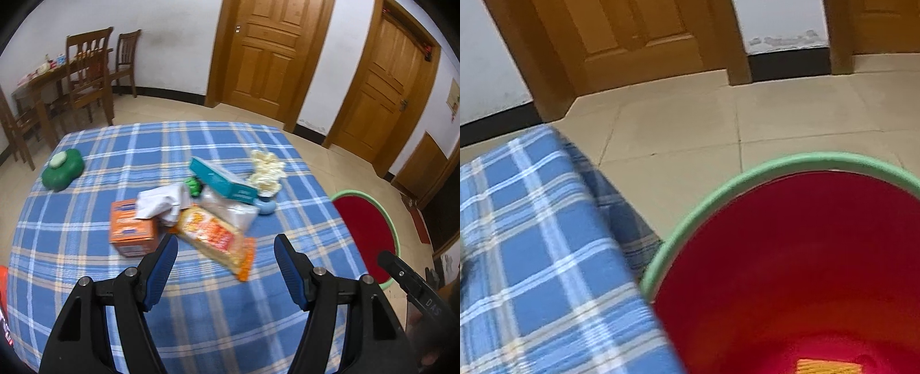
What is the true 3D distance from point 592,342 to point 838,301, in metres? Roughly is fine. Answer in a sentence.
distance from point 592,342 to point 838,301 is roughly 0.28 m
Could you work out the distance between the red bin at 828,310 and point 492,68, in metres? Roughly is fine. Answer in a sentence.
Taking depth into account, the red bin at 828,310 and point 492,68 are 1.88 m apart.
Of the red bin at 828,310 and point 486,44, which has the smaller depth? Answer in a sentence.
Between the red bin at 828,310 and point 486,44, the lens is nearest to the red bin at 828,310.
Compare point 492,68 with point 881,141: which one is closer to the camera? Answer in a sentence.
Comparing point 492,68 with point 881,141, the nearer to the camera is point 881,141.
Distance of point 756,179 from the lens, in metres? Roughly is fine. Answer in a sentence.
From the look of it, point 756,179 is 0.33 m from the camera.
